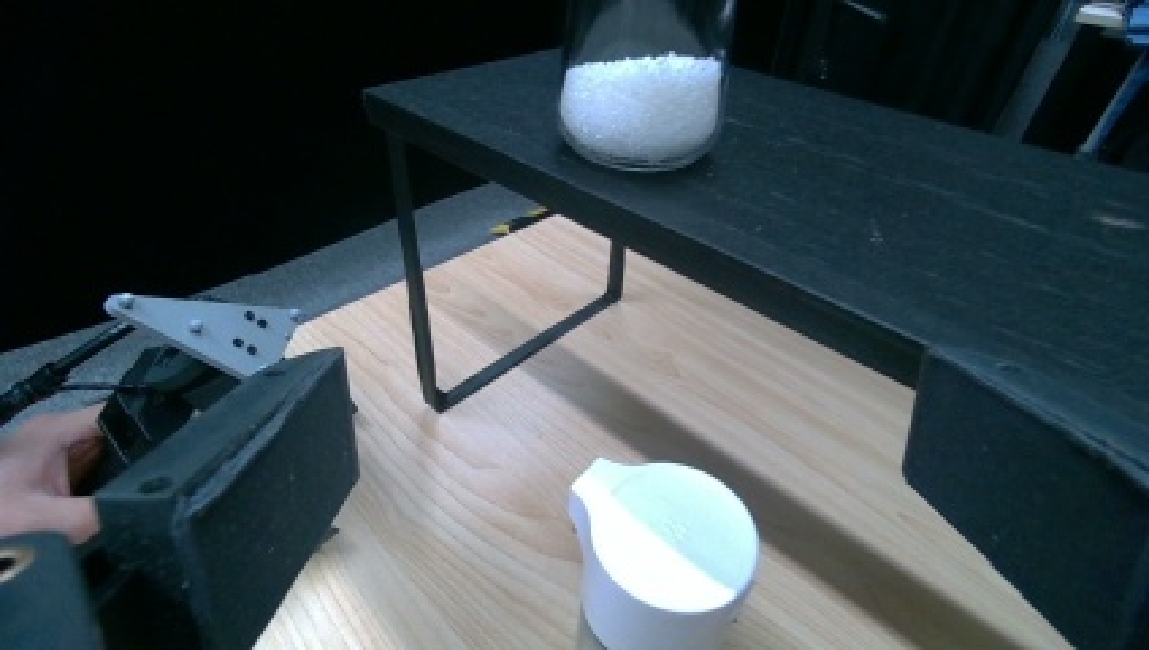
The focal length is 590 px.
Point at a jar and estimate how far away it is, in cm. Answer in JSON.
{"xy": [643, 47], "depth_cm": 20.5}
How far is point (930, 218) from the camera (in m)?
0.213
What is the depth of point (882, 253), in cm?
19.2
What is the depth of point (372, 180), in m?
1.518
